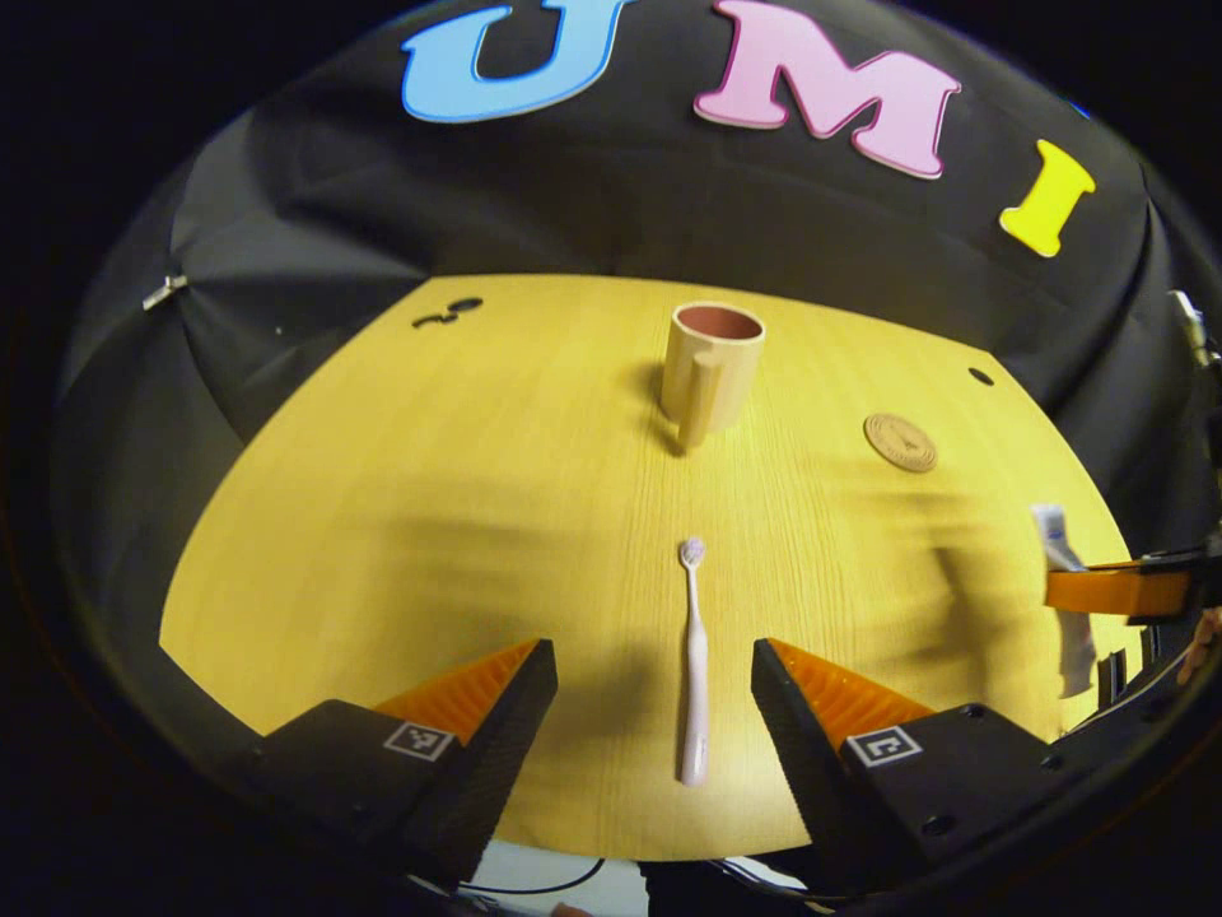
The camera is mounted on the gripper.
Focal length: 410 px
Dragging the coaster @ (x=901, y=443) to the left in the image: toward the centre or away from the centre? toward the centre
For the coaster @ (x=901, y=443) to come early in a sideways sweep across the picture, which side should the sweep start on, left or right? right
